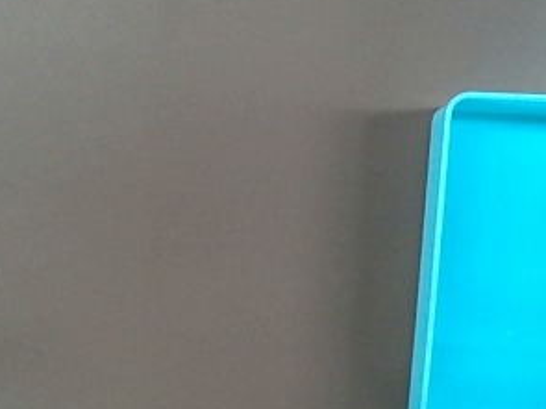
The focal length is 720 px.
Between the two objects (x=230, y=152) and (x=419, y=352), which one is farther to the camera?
(x=230, y=152)

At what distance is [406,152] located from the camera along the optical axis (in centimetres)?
56.5

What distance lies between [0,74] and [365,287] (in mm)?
334

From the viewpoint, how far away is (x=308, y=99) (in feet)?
1.848

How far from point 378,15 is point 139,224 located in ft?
0.813

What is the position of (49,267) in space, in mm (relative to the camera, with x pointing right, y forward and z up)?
(-184, 590, -52)

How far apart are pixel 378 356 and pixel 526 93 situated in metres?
0.240

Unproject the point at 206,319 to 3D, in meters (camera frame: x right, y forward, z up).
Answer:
(-0.055, 0.590, -0.096)

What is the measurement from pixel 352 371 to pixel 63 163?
0.289 meters

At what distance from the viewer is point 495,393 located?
0.586 m

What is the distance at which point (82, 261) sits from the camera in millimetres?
588

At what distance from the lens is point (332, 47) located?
1.829 feet

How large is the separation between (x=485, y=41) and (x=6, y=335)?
45.4 centimetres

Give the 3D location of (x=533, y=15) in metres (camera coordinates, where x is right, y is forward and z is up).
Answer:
(0.198, 0.548, 0.142)

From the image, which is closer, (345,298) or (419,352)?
(419,352)

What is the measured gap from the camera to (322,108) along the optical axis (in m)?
0.564

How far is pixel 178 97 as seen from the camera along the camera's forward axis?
22.33 inches

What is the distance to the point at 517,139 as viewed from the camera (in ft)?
1.835

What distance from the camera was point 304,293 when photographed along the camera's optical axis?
583 mm

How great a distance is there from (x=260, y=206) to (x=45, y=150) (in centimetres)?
17.6
